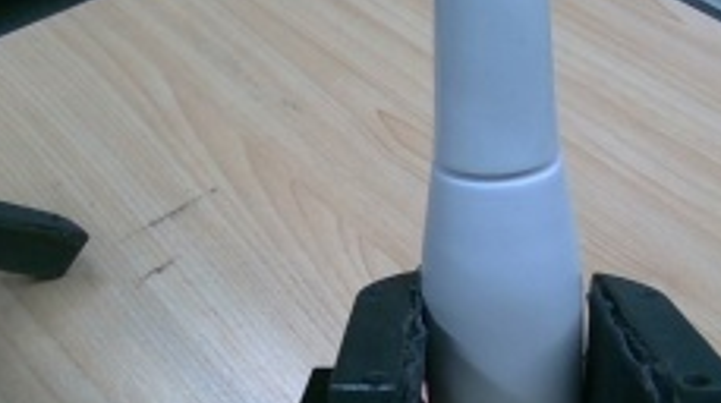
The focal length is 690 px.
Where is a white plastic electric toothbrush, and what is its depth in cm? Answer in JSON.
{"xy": [499, 231], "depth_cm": 7.9}
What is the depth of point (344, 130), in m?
0.30
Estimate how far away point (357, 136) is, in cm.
29.7
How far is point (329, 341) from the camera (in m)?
0.24
